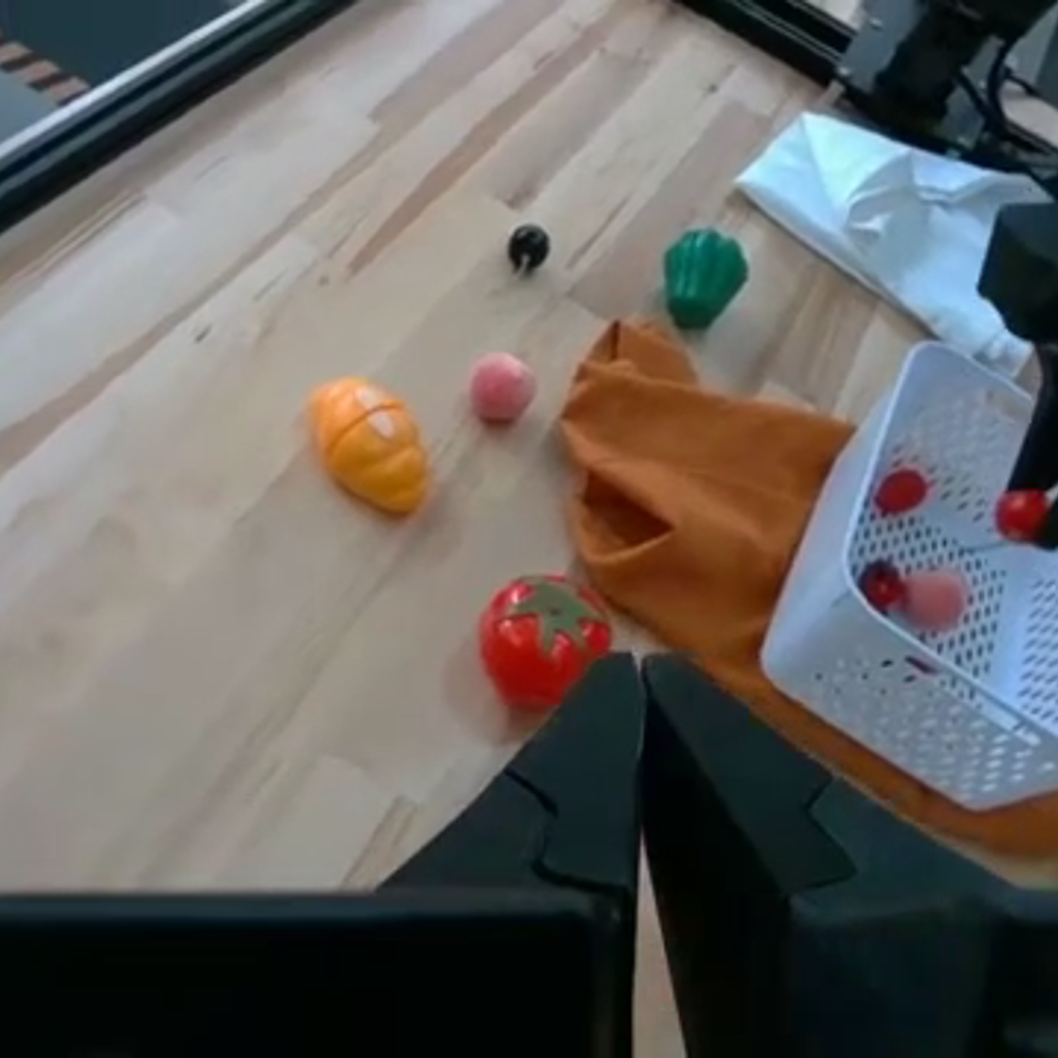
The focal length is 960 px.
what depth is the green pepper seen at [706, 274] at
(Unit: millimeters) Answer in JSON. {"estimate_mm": 544}
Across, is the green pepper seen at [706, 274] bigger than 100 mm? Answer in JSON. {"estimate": false}
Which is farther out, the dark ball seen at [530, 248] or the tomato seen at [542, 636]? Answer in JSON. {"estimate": "dark ball"}
